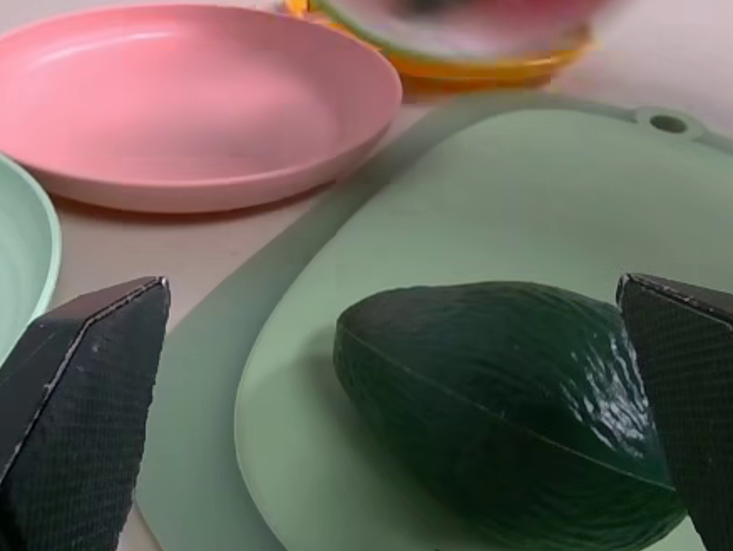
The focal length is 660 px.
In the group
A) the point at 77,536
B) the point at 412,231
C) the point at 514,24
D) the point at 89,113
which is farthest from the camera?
the point at 89,113

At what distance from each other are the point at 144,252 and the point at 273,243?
4.4 centimetres

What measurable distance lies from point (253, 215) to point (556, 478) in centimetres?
16.0

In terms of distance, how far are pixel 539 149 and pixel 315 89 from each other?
114mm

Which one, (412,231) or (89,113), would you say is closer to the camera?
(412,231)

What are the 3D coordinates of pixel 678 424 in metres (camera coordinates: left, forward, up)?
(-0.041, 0.089, -0.019)

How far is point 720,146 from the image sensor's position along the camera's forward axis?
1.097 ft

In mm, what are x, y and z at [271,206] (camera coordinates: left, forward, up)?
(36, 251, 26)

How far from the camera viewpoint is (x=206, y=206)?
0.23m

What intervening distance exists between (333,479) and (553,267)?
122 mm

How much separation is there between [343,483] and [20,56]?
0.27m

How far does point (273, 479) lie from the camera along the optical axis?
0.510 ft

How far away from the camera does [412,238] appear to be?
0.793 feet

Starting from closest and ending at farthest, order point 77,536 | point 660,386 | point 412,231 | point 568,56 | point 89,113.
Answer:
1. point 77,536
2. point 660,386
3. point 412,231
4. point 89,113
5. point 568,56

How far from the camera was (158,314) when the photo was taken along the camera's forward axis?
0.311 feet

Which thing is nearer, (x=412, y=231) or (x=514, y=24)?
(x=514, y=24)

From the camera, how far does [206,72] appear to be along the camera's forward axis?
33.4cm

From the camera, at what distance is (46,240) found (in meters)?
0.19

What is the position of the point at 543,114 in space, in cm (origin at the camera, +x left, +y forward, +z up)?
(-9.0, 33.8, 8.2)

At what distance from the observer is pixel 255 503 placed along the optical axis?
15.1 cm

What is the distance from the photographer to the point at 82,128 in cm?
27.6

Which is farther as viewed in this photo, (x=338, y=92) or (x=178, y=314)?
(x=338, y=92)

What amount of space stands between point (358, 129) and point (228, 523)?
0.19m
